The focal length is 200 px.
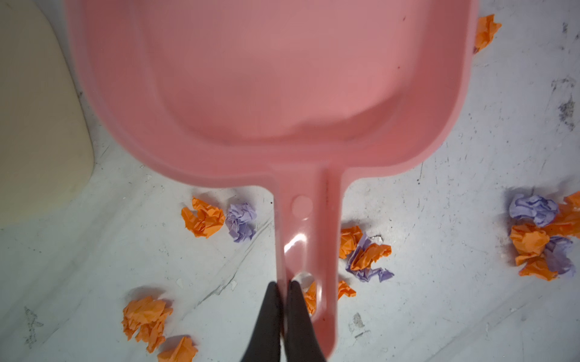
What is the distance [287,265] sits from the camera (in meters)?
0.087

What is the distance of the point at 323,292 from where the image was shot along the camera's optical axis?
91mm

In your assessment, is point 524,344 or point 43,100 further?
point 524,344

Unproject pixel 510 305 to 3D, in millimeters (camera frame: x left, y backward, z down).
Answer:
(-250, -225, 131)

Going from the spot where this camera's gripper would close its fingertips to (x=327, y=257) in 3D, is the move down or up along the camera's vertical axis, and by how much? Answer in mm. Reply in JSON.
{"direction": "up", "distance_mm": 19}

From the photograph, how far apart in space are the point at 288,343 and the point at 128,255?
0.710 ft

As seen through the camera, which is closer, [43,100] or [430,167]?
[43,100]

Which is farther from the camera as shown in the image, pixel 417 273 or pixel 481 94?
pixel 417 273

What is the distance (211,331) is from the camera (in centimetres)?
22.4

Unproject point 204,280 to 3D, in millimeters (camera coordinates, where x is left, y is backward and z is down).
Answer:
(84, -214, 99)

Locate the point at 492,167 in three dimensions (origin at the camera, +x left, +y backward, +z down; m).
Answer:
(-0.204, -0.200, -0.010)

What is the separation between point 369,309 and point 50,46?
370 millimetres

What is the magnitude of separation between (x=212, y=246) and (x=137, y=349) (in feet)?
0.476

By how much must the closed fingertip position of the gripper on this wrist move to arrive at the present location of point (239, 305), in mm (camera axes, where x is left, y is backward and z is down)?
(47, -125, 76)

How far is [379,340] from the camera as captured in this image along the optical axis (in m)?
0.229

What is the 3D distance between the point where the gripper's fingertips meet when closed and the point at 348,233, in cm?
12.1

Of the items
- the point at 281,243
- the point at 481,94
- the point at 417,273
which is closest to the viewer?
the point at 281,243

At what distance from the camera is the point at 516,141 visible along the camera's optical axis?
0.645 feet

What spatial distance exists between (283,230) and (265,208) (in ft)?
0.398

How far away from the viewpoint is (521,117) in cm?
19.3

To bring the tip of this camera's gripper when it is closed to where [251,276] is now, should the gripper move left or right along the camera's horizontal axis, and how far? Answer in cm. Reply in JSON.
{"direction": "left", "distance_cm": 3.4}

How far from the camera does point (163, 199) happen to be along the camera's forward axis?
0.654 feet

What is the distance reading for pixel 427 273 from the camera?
21.7 centimetres

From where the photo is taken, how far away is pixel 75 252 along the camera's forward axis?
20.7cm

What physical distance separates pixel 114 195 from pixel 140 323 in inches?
4.73

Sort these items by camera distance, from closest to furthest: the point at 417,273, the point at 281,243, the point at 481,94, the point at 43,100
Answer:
the point at 281,243 → the point at 43,100 → the point at 481,94 → the point at 417,273

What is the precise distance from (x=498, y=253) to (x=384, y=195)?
5.51 inches
